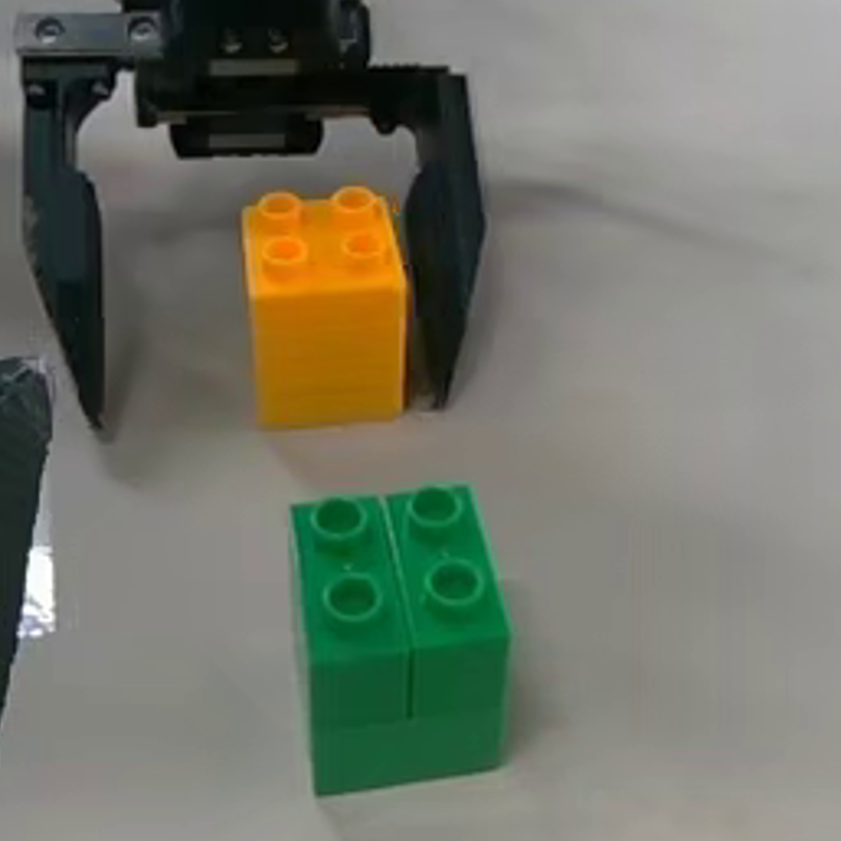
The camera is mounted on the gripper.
the green cube located at x=391, y=626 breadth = 2.9 cm.
object length the green cube located at x=391, y=626 = 4.6 cm.
estimated depth of the green cube located at x=391, y=626 = 18.7 cm.
